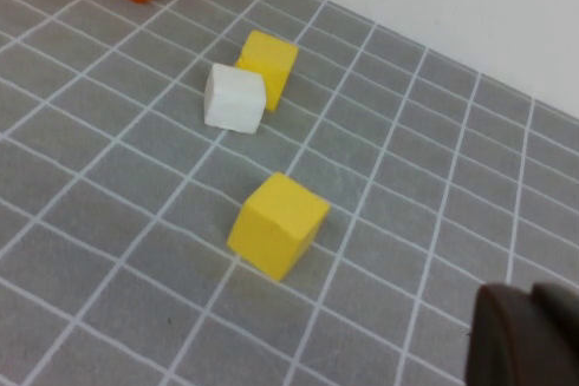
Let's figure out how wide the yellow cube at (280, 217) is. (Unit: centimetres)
3.9 cm
